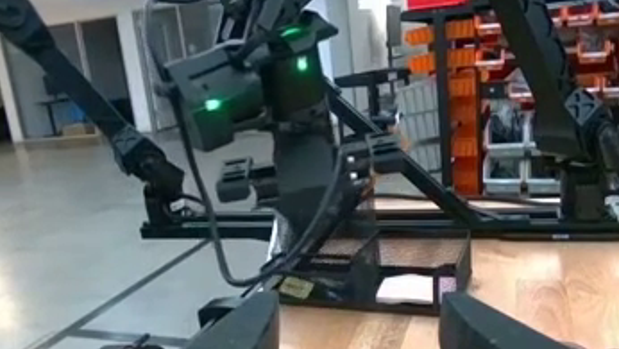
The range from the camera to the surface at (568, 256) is 65.2 centimeters.
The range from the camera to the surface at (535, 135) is 69.0 centimeters.
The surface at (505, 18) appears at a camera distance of 61.6 centimeters.
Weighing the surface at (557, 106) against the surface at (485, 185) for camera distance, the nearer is the surface at (557, 106).
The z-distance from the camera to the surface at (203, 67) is 47.2 centimeters.
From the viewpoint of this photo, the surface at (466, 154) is 259.3 centimeters away.
